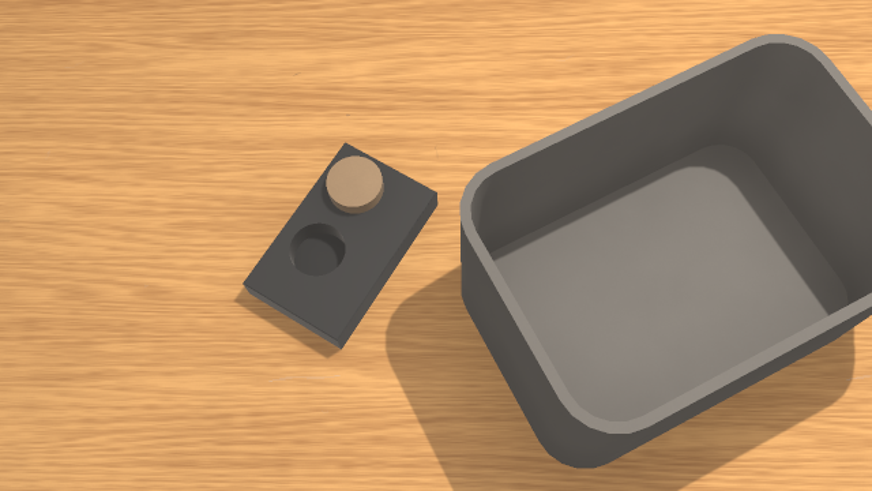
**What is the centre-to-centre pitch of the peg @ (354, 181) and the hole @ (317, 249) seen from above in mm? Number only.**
36

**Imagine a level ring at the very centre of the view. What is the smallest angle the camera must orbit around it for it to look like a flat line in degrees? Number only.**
68

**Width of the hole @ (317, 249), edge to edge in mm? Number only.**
27

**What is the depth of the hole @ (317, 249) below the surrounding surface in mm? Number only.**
13

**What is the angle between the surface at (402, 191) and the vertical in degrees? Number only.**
90

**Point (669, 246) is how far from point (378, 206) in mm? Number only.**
141

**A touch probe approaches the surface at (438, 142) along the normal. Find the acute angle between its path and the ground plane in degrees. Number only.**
90

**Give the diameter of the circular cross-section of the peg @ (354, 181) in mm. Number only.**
27

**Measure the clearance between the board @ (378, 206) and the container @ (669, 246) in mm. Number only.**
29

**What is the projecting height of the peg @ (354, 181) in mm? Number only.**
8

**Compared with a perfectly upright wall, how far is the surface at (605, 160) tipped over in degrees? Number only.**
0

